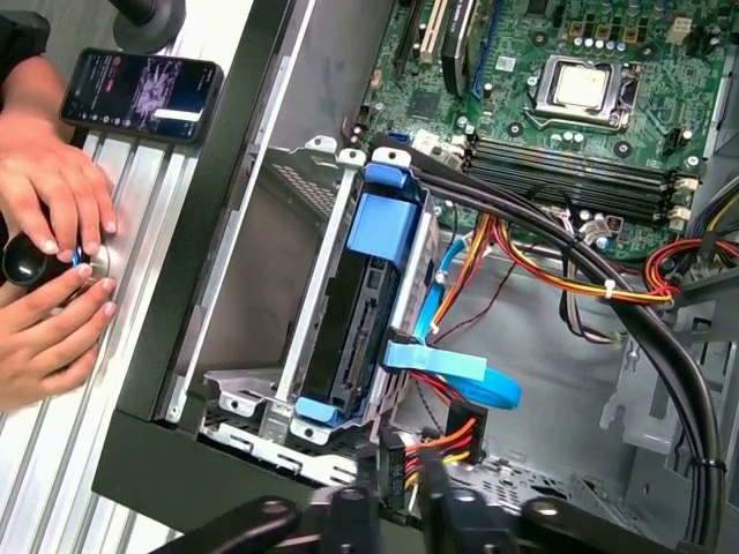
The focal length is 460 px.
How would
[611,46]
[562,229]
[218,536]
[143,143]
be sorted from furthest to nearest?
1. [143,143]
2. [611,46]
3. [562,229]
4. [218,536]

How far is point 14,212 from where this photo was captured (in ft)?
1.194

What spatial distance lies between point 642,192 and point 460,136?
13.0 cm

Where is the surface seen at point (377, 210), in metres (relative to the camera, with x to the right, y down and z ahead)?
(0.003, -0.031, 0.200)

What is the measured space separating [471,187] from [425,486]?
189mm

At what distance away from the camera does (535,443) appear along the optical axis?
1.040 ft

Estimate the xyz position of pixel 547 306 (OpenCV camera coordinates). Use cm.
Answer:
(12.9, 1.7, 33.0)

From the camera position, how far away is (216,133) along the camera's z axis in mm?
205

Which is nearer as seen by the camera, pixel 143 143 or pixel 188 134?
pixel 188 134

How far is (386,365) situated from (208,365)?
127mm

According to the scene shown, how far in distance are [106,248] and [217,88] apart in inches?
7.09

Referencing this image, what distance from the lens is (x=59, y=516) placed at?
384mm

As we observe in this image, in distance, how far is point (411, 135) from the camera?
13.91 inches

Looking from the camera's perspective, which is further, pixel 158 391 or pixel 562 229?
pixel 562 229

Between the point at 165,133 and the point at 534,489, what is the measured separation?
40.6 centimetres

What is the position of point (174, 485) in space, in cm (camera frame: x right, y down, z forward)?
(-7.9, 8.2, 18.4)

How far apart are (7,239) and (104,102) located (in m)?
0.155

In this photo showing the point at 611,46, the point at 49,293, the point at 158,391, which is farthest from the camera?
the point at 49,293

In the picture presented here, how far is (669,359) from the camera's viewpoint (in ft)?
0.677

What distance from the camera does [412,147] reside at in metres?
0.281

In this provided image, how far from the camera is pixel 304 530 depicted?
0.100 m

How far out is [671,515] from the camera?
0.229m

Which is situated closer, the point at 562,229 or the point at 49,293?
the point at 562,229
